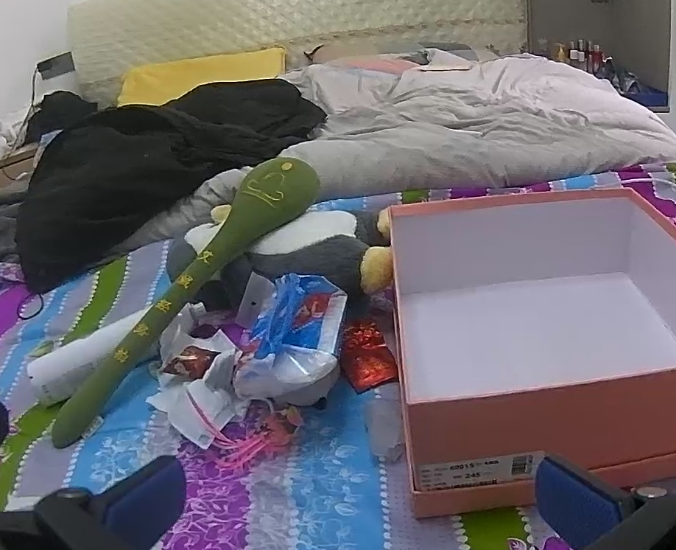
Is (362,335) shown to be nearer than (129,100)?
Yes

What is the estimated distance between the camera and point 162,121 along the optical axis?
35.48 inches

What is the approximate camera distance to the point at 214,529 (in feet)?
1.31

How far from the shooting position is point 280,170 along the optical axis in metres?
0.67

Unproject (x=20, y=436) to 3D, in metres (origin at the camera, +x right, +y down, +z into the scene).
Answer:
(-0.361, 0.172, 0.523)

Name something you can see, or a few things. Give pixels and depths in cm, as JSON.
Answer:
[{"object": "striped bedsheet", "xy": [280, 523], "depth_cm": 39.6}, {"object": "green plush spoon", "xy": [199, 273], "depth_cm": 61.1}, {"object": "white tube", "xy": [81, 361], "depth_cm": 58.0}]

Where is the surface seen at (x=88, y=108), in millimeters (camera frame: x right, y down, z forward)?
(-978, -672, 1930)

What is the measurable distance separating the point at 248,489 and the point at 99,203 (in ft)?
1.88

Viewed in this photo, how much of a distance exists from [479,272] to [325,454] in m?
0.32

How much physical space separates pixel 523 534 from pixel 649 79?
2066 millimetres

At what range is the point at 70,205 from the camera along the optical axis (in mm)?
804

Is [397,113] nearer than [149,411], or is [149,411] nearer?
[149,411]

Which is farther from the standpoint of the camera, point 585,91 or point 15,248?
point 585,91

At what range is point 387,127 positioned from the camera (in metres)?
1.01

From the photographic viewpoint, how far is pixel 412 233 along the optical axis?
0.64m

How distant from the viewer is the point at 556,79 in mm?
1327

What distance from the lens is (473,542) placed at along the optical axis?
1.153ft

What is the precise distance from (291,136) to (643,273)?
0.72m
